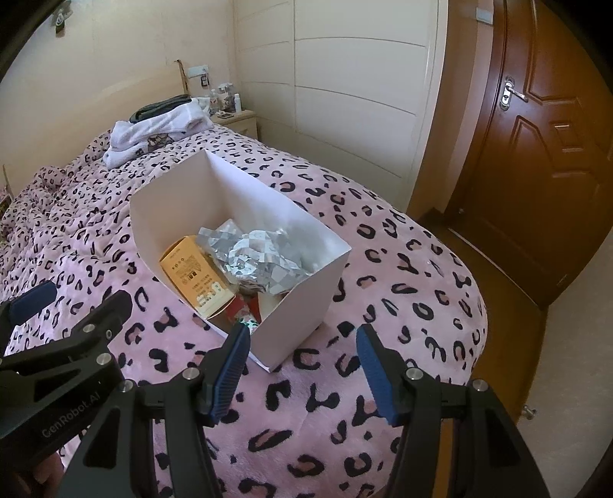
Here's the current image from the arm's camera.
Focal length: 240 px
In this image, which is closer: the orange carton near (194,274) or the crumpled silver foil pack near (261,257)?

The crumpled silver foil pack

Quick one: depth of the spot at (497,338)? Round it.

32 in

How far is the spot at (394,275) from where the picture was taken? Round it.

14 in

